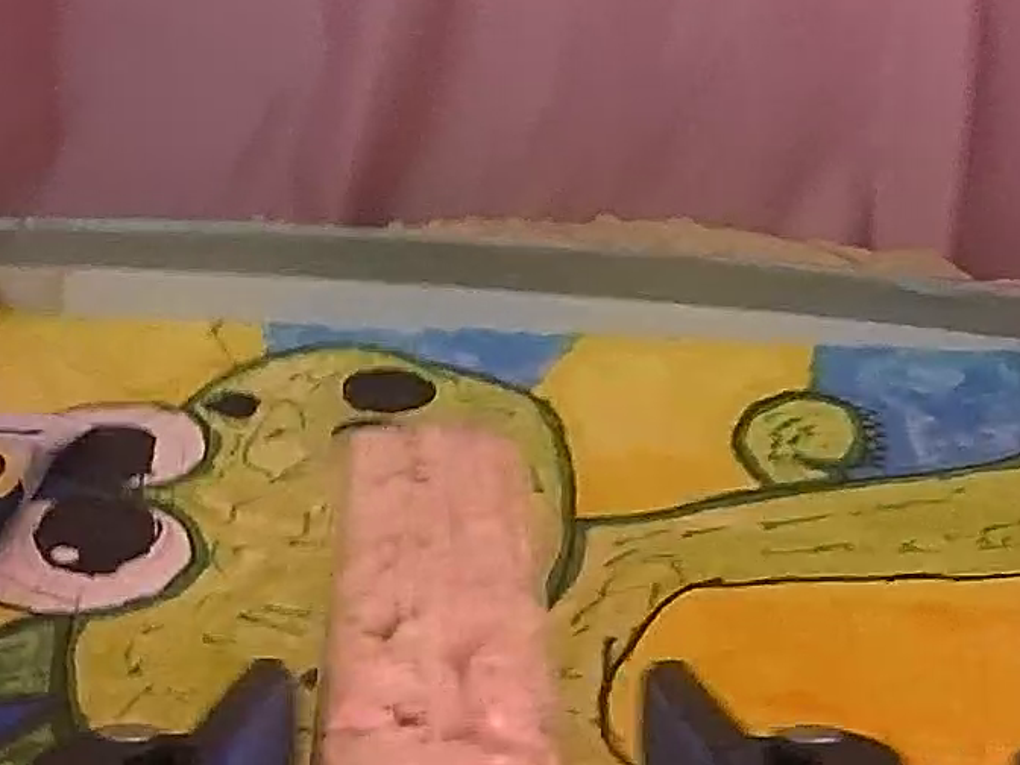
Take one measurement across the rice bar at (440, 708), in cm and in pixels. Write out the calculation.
True size ≈ 3.4 cm
Edges: (321, 708), (557, 708)
Apparent size = 557 − 321 = 236 px
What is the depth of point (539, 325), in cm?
31.7
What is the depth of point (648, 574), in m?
0.24
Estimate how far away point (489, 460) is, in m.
0.21
